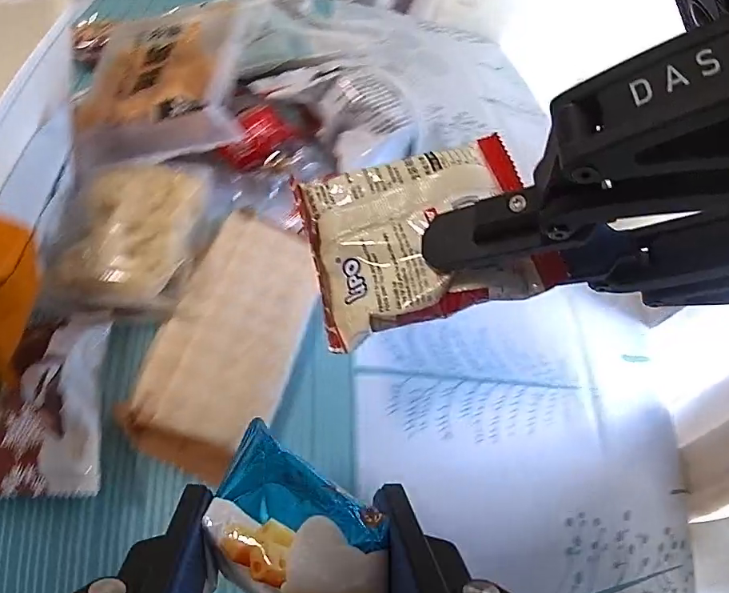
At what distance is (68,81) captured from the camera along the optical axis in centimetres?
22.1

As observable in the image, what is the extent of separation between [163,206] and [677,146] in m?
0.196

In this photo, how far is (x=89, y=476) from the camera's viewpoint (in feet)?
0.463

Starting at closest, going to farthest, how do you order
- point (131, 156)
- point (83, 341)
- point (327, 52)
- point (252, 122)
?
1. point (83, 341)
2. point (131, 156)
3. point (252, 122)
4. point (327, 52)

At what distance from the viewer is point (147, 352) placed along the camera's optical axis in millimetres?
195

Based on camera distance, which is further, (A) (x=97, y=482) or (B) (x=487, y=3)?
(B) (x=487, y=3)

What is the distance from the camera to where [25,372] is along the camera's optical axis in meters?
0.154

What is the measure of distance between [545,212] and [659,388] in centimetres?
24.0

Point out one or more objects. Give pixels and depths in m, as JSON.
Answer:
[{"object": "dark snowflake packet", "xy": [42, 426], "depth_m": 0.147}, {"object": "brown packet", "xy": [210, 330], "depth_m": 0.193}]

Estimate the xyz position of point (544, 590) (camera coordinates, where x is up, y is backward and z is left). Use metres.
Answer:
(-0.131, -0.189, -0.090)

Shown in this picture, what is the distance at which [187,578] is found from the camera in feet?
0.250

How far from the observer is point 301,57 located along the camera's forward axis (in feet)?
0.961

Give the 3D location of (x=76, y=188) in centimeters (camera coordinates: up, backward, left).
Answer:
(5.7, -20.2, 13.3)

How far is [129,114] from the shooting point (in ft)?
0.707

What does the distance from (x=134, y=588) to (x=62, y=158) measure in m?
0.191

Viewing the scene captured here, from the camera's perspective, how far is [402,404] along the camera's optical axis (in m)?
0.219

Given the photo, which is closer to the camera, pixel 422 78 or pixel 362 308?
pixel 362 308

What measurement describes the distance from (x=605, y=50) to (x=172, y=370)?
43.1 centimetres
